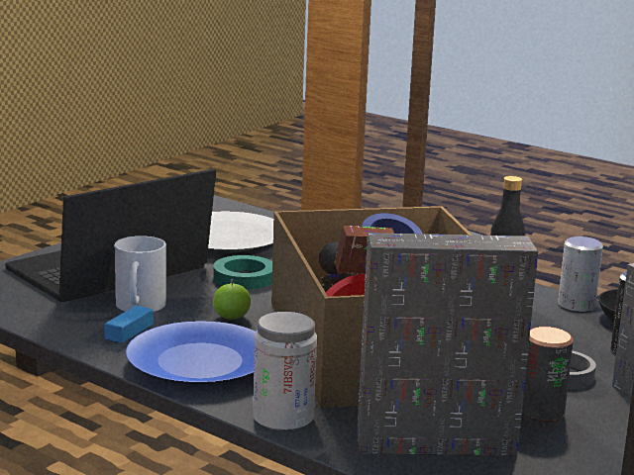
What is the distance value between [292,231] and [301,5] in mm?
5307

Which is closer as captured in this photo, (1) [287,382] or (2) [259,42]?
(1) [287,382]

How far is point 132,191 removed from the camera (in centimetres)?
204.3

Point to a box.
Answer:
(445,343)

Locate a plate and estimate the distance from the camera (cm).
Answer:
(194,351), 186.1 cm

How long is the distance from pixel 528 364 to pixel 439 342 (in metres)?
0.20

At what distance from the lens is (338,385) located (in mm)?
1696

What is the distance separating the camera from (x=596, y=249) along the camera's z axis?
204.8cm

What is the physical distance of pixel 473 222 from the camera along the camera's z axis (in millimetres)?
5456

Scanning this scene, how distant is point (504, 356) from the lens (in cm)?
154.3

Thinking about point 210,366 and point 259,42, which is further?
point 259,42

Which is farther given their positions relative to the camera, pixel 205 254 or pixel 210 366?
pixel 205 254

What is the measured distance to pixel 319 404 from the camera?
170.8 cm

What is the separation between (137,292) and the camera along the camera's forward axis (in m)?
2.00

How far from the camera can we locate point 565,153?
22.038ft

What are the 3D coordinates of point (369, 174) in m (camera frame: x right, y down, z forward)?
(0.275, -0.326, 6.156)

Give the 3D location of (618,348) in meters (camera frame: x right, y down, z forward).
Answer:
(0.453, 0.167, 1.784)

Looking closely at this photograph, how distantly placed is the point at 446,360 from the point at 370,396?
109 mm

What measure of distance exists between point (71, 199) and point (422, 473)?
78.3 cm
